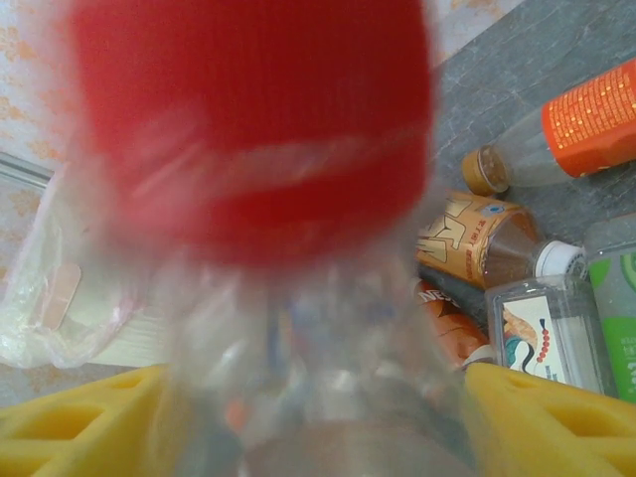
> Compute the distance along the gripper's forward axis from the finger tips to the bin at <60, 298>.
28 centimetres
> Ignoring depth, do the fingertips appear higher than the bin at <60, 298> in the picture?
no
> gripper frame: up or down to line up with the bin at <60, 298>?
down
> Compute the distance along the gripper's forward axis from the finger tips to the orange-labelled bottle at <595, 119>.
17 centimetres
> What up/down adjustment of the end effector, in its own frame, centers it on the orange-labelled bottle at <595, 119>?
up: 3 centimetres
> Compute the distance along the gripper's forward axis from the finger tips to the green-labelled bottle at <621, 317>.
8 centimetres
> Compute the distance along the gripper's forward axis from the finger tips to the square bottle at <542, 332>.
10 centimetres
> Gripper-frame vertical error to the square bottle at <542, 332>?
down: 7 centimetres
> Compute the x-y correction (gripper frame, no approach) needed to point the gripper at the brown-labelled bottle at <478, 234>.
right: 11 centimetres, down: 4 centimetres
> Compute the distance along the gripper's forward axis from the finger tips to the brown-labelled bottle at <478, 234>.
17 centimetres
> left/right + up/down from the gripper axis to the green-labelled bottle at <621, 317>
right: 15 centimetres, down: 5 centimetres
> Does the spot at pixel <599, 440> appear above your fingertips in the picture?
no
